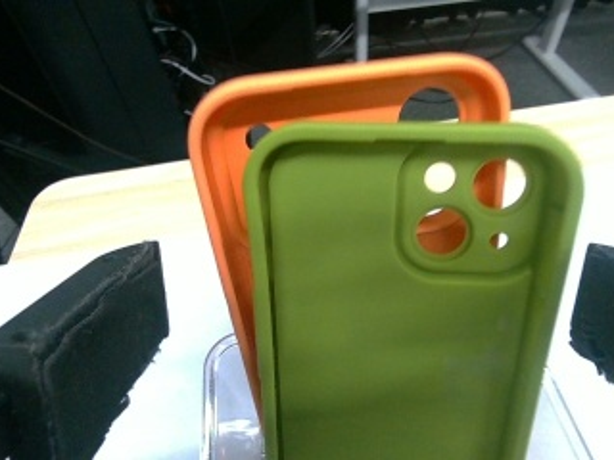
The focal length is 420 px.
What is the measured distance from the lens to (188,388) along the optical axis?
0.205 metres

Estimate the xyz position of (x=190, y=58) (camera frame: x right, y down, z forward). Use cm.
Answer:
(-36.5, -54.5, 134.1)

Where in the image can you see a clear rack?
(225,403)

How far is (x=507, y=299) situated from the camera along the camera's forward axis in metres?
0.099

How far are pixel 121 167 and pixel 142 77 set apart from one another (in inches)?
11.34

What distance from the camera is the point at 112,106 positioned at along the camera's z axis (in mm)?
1121

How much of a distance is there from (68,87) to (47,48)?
0.095 meters

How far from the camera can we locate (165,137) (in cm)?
123.1

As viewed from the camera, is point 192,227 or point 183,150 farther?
point 183,150

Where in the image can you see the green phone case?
(409,307)

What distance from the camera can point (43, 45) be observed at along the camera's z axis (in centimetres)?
98.1

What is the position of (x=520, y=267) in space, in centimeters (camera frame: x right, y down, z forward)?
(5.1, 0.9, 9.7)

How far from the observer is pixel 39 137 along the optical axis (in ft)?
3.679

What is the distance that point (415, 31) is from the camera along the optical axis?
1.755 metres

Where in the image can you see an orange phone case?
(309, 106)

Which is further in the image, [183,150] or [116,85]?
[183,150]

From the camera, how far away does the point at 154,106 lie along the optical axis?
3.792ft

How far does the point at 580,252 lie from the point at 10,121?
1.263m

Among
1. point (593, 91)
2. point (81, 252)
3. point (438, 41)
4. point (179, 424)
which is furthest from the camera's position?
point (438, 41)

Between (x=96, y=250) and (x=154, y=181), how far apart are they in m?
0.067
